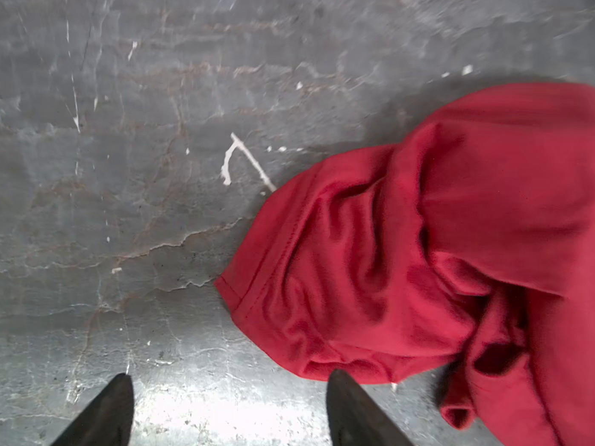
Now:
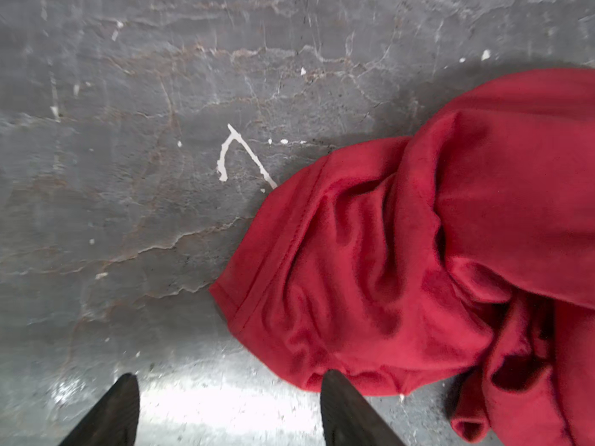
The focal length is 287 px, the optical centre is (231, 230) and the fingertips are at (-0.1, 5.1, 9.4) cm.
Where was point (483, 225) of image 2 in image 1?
[461, 223]
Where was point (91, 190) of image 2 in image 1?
[108, 192]
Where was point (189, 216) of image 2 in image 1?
[195, 216]
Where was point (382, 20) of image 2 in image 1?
[371, 39]
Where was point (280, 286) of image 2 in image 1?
[279, 280]
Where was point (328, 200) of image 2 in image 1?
[322, 202]
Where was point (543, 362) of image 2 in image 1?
[521, 349]
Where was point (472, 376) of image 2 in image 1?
[458, 366]
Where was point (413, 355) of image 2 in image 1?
[400, 341]
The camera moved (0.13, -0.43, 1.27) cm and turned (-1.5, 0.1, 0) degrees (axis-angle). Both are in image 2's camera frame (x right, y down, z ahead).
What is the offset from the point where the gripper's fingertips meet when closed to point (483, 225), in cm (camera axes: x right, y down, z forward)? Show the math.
Match in image 1: (461, 223)
Lens distortion: small
With the camera's turn undone = (461, 223) rotated by (1.5, -0.1, 0) degrees = (460, 215)
Parallax in x = 460 − 483 = -23 px
Pixels from centre = 460 − 231 = 229 px
Depth = (focal length × move right − pixels from centre × move ahead) / parallax = (287 × 0.13 − 229 × 1.27) / (-23) = (37.31 − 290.83) / (-23) = -253.52 / (-23) = 11.0 cm
Right of the camera = (x − centre x) × depth / focal length = (483 − 231) × 11.0 / 287 = 9.7 cm
Down from the camera = (y − centre y) × depth / focal length = (225 − 230) × 11.0 / 287 = -0.2 cm
From the fingertips = (right, down, depth) − fingertips = (9.7, -0.2, 11.0) − (-0.1, 5.1, 9.4) = (9.8, -5.3, 1.6) cm
Between the fingers? no
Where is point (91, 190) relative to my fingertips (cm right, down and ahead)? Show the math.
Match in image 1: (108, 192)
Lens distortion: small
With the camera's turn undone = (108, 192) rotated by (1.5, -0.1, 0) degrees = (107, 184)
Parallax in x = 107 − 91 = 16 px
Pixels from centre = 107 − 231 = -124 px
Depth = (focal length × move right − pixels from centre × move ahead) / parallax = (287 × 0.13 − (-124) × 1.27) / 16 = (37.31 − (-157.48)) / 16 = 194.79 / 16 = 12.2 cm
Right of the camera = (x − centre x) × depth / focal length = (91 − 231) × 12.2 / 287 = -6.0 cm
Down from the camera = (y − centre y) × depth / focal length = (190 − 230) × 12.2 / 287 = -1.7 cm
From the fingertips = (right, down, depth) − fingertips = (-6.0, -1.7, 12.2) − (-0.1, 5.1, 9.4) = (-5.9, -6.8, 2.8) cm
Between the fingers? no
